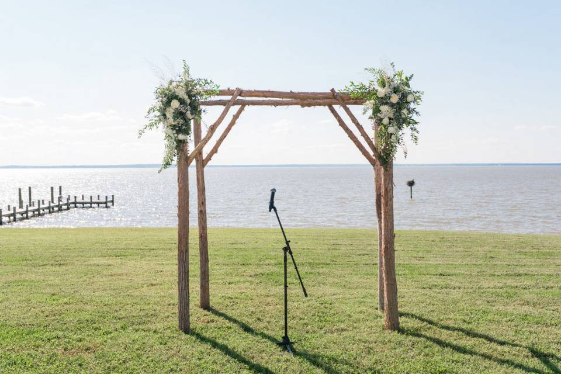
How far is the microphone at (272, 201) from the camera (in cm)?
591.0
